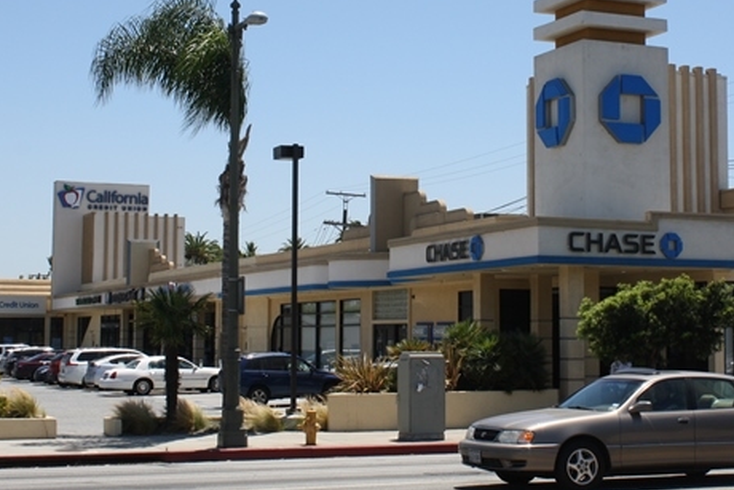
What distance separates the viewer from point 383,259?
40.5 m

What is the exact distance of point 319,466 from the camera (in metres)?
21.2

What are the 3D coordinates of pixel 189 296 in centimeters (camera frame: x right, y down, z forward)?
(-375, 107, 2863)

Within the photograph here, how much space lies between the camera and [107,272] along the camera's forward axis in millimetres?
74004

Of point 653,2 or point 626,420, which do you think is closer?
point 626,420

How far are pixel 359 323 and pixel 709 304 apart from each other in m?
17.7

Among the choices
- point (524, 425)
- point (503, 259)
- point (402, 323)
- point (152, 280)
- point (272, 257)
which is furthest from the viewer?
point (152, 280)

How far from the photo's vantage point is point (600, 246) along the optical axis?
29.5 meters

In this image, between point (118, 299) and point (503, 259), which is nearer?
point (503, 259)

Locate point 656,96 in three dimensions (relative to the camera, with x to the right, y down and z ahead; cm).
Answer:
(685, -350, 3158)

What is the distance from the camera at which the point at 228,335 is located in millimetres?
24905

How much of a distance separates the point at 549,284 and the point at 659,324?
585 cm

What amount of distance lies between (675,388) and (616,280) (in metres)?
16.8

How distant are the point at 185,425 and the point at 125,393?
2032cm

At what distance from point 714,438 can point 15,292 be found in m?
68.7

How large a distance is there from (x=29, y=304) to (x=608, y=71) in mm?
54629

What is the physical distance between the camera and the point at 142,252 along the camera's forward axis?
64897 millimetres

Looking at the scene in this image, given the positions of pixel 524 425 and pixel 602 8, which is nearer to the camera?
pixel 524 425

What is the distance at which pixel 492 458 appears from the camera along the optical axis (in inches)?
628

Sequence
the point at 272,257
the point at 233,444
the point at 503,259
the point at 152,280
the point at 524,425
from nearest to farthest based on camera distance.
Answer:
the point at 524,425 → the point at 233,444 → the point at 503,259 → the point at 272,257 → the point at 152,280

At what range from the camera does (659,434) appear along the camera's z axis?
1616 cm

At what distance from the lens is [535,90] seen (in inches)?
1329

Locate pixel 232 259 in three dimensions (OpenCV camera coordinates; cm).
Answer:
(-260, 27, 2616)
